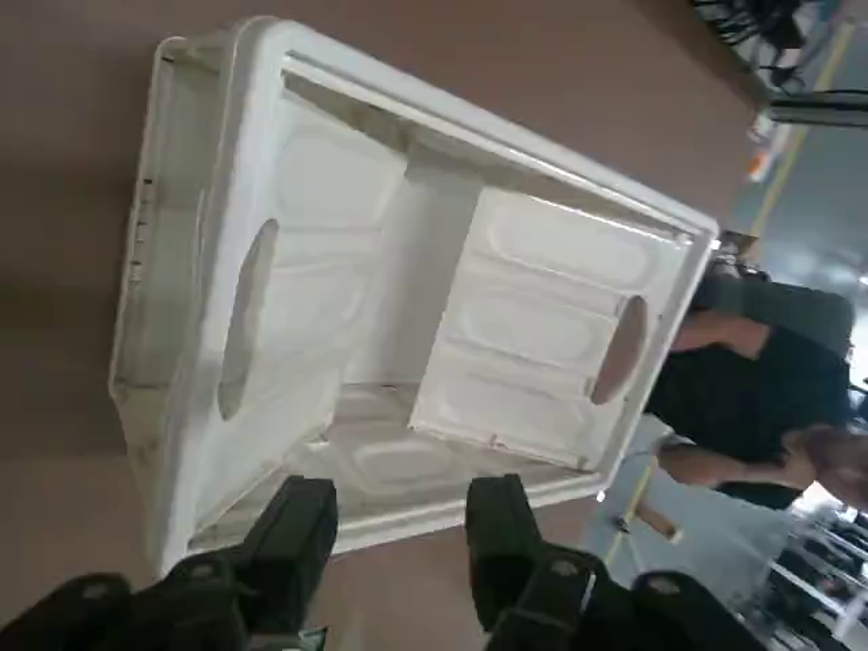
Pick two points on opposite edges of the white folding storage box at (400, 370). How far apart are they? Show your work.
Actual span ~ 47.1 cm
Endpoints: (128, 254), (617, 463)
Span in pixels = sqrt((617 - 128)**2 + (463 - 254)**2) = 532 px
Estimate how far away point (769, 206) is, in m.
2.985
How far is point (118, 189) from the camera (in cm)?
38.5
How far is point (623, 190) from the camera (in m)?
0.368
